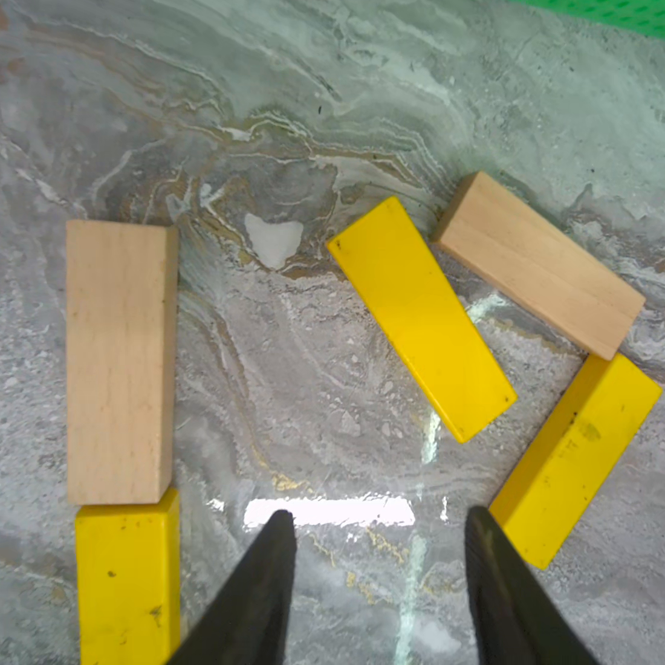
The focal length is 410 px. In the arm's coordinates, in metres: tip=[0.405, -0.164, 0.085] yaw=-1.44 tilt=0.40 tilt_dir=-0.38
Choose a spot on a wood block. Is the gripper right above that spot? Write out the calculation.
Wood block: at (118, 360)
Going straight down, the gripper lands at: (345, 406)
Error right in the image ≈ -0.076 m
Error up in the image ≈ 0.027 m
Image right, in the arm's axes = (cos(yaw), sin(yaw)) = (cos(-1.44), sin(-1.44)) = (0.130, -0.991)
Image up, in the arm's axes = (-sin(yaw), cos(yaw)) = (0.991, 0.130)
Move = error right × image right + error up × image up = -0.076 × (0.130, -0.991) + 0.027 × (0.991, 0.130) = (0.017, 0.079) m
Target = tip + move = (0.405, -0.164) + (0.017, 0.079) = (0.422, -0.085) m
Length of the move = √(0.017² + 0.079²) = 0.081 m
Lined up (within 0.02 m)? 0.081 ≥ 0.02, so no
